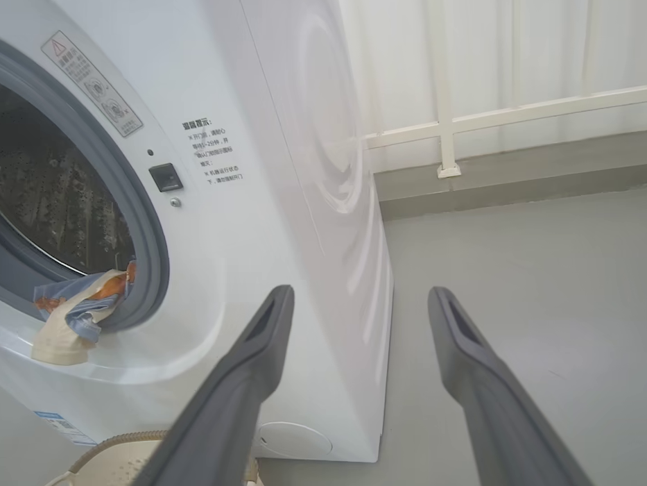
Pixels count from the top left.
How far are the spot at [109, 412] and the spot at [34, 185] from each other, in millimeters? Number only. 354
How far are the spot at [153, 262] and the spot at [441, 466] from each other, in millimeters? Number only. 433
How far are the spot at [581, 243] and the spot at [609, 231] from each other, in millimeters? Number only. 75
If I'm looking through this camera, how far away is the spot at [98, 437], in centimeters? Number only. 57.1
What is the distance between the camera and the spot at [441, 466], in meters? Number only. 0.425
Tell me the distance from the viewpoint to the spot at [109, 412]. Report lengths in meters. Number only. 0.504
